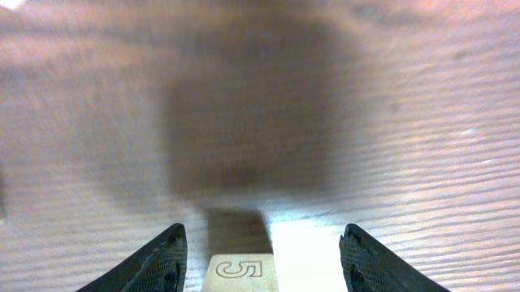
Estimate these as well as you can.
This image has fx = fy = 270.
Q1. State the distance between the gripper fingertips and the wooden cube at column 240, row 272. Report lengths in centimetres. Tell me briefly.
A1. roughly 2.5 cm

